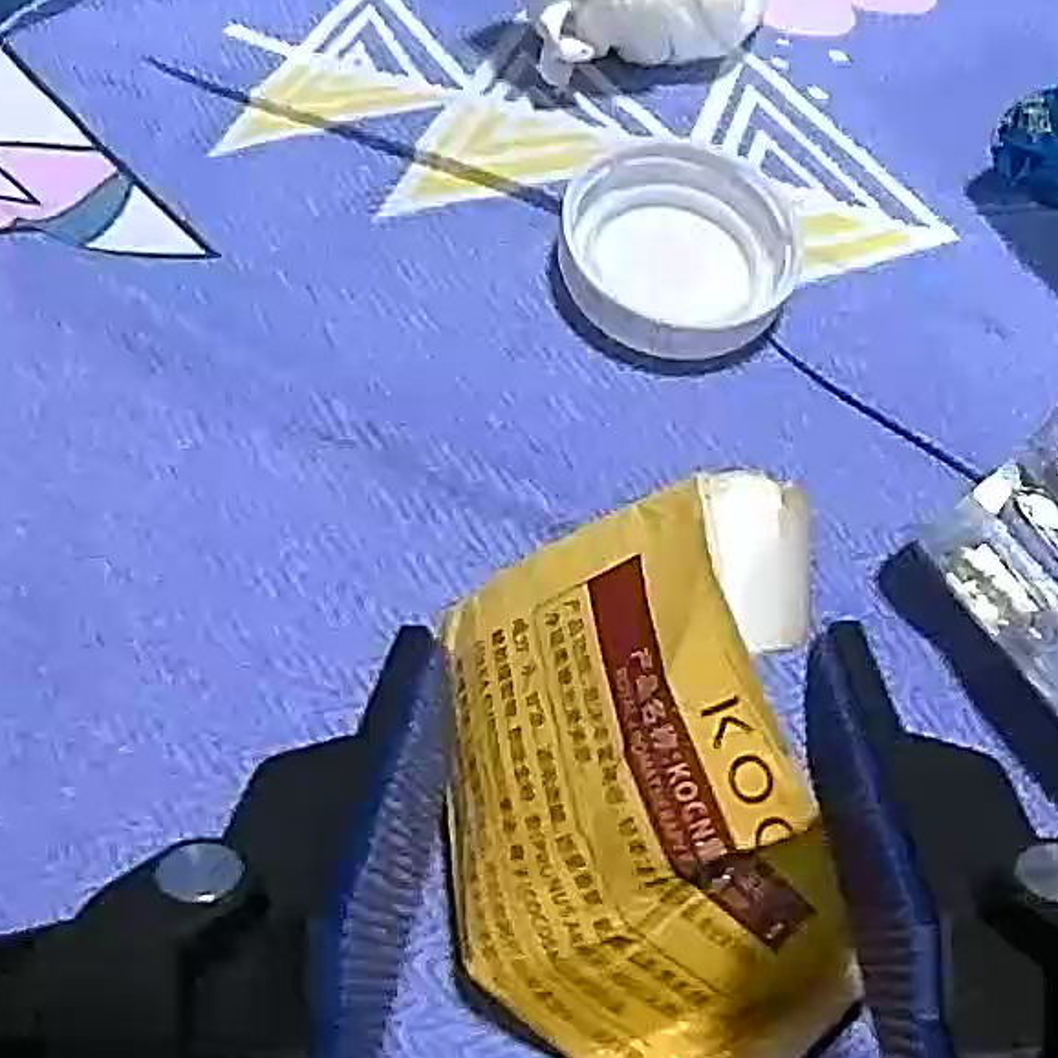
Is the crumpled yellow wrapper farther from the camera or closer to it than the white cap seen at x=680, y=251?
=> closer
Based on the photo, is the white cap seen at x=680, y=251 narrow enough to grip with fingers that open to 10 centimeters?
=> yes
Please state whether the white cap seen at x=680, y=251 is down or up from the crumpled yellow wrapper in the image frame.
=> up
